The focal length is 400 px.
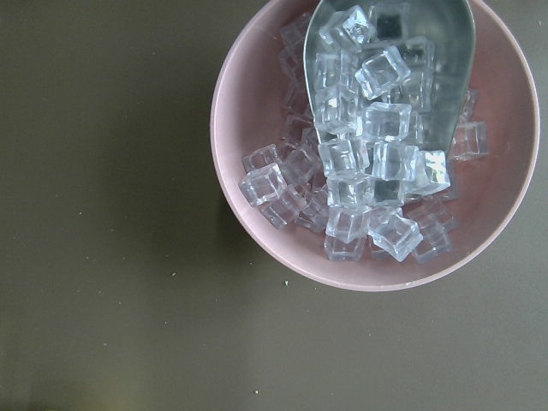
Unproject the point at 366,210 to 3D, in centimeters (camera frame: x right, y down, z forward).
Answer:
(6.0, 0.4, 25.7)

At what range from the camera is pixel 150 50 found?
34.1cm

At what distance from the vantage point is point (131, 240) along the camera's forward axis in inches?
13.60

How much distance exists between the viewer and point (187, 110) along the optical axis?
34.1cm

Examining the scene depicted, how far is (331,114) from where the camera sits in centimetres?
24.6

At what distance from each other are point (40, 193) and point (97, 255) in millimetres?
74

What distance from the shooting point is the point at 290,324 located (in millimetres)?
342

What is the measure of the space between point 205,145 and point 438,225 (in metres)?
0.196

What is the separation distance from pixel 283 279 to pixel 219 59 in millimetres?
197

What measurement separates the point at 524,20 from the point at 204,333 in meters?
0.380

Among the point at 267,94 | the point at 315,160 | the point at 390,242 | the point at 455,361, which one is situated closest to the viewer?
the point at 390,242

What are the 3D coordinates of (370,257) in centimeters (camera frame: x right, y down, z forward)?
(6.8, 3.8, 28.4)

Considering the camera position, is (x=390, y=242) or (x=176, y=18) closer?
(x=390, y=242)

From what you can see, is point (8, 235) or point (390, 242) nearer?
point (390, 242)

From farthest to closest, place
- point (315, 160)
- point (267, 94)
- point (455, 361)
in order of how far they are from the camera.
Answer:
point (455, 361)
point (267, 94)
point (315, 160)

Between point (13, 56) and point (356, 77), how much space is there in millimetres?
301

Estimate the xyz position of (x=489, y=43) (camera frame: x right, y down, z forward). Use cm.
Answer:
(13.5, -10.1, 24.8)

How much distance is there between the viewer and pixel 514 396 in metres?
0.336

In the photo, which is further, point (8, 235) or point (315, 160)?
point (8, 235)

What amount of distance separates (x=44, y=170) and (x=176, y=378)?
0.216m

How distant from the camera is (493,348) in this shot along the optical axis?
13.22 inches

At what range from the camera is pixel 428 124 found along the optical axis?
0.834 feet

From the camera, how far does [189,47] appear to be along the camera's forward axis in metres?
0.339
